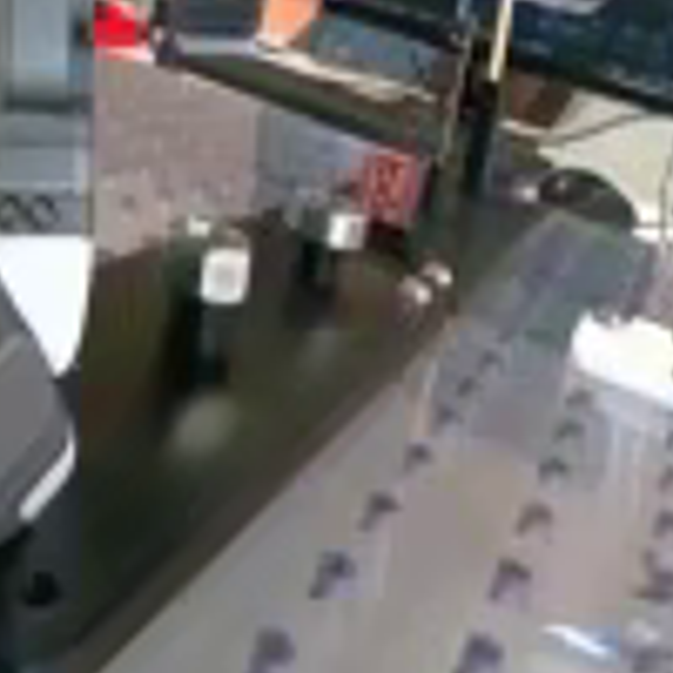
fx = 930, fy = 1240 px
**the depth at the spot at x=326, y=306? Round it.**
approx. 24 cm

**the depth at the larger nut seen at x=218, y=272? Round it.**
approx. 19 cm

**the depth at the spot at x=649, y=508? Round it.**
approx. 21 cm

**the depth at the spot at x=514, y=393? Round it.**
approx. 25 cm

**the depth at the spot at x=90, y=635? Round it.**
approx. 11 cm

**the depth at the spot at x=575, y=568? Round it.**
approx. 18 cm

